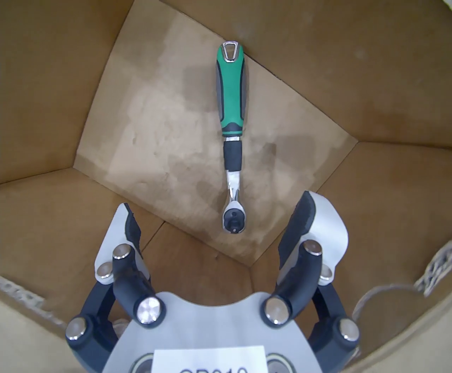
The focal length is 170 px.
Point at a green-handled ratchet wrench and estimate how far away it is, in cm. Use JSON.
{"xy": [231, 78], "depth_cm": 15.6}
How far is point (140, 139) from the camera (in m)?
0.206
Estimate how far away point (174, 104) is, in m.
0.191
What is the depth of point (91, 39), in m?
0.144
